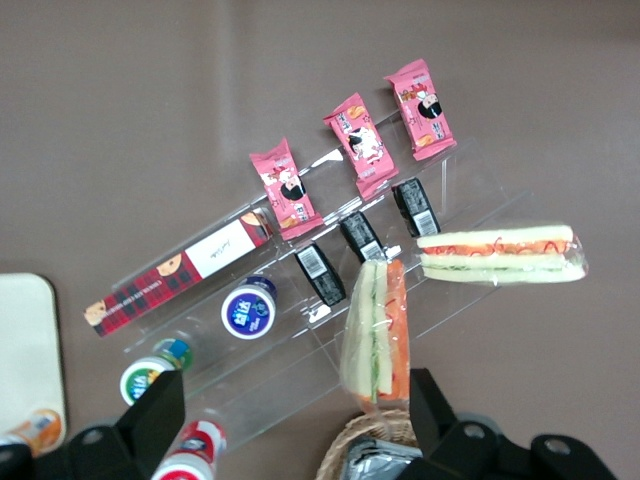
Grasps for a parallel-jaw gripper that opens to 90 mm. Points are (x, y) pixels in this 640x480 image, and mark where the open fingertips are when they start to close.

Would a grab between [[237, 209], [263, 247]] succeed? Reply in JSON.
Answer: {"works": false, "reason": "off_balance"}

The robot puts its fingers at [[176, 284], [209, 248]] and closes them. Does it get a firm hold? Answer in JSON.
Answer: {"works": false, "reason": "too_narrow"}

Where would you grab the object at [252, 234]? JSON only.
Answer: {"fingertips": [[173, 249], [199, 291]]}

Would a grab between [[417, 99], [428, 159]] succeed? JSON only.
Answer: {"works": false, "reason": "finger_hits_object"}

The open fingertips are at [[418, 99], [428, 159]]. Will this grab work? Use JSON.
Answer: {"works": false, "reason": "finger_hits_object"}

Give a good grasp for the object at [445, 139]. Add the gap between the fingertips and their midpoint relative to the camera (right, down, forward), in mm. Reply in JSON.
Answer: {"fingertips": [[386, 125], [443, 101]], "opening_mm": 85, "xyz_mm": [125, -174, 527]}

